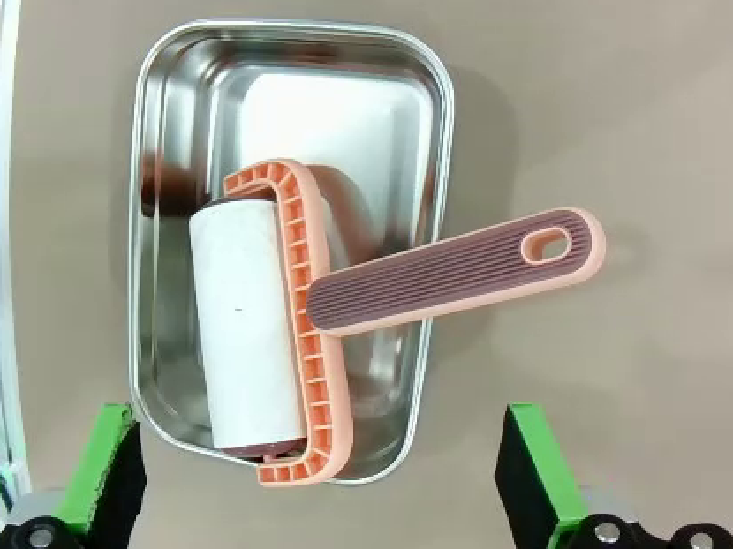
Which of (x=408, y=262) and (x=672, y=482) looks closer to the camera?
(x=408, y=262)

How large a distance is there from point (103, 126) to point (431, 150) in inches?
6.65

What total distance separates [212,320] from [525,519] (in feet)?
0.56

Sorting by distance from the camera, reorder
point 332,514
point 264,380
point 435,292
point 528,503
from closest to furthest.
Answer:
1. point 528,503
2. point 435,292
3. point 264,380
4. point 332,514

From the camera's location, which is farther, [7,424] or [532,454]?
[7,424]

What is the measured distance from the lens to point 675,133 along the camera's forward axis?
26.2 cm

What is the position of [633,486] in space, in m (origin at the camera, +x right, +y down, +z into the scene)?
(0.138, 0.109, 0.300)

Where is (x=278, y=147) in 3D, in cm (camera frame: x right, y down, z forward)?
(-4.1, -5.9, 29.2)

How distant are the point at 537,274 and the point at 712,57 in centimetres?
15.4

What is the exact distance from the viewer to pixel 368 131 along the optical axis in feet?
0.93

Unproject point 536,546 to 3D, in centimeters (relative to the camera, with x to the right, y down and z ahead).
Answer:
(3.1, 4.9, 10.7)

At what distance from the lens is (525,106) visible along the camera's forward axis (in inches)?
10.70

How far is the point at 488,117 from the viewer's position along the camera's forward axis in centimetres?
27.6

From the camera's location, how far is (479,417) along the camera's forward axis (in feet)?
1.00

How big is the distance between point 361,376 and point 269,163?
4.41 inches

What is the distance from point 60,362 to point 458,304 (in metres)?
0.25

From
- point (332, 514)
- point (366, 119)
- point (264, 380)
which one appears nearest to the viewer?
point (264, 380)

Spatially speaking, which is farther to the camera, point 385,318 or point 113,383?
point 113,383

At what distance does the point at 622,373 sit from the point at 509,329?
0.198ft

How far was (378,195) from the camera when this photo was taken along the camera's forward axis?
11.36 inches

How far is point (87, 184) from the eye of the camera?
1.036 ft

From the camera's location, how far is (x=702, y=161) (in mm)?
262

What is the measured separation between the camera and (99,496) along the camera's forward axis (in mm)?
102
